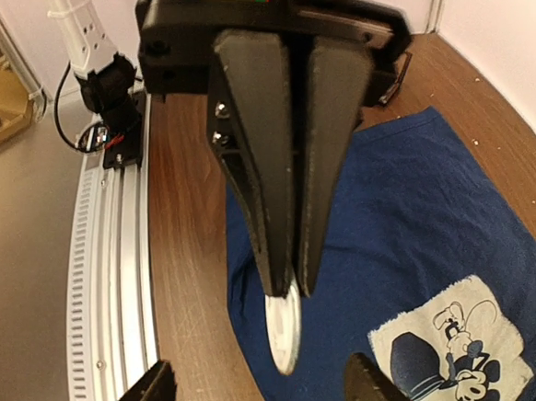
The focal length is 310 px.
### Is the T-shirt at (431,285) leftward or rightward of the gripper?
right

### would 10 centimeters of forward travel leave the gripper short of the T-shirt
yes

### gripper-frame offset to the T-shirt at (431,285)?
20.2 centimeters to the right, then 12.4 centimeters down, then 19.0 centimeters forward

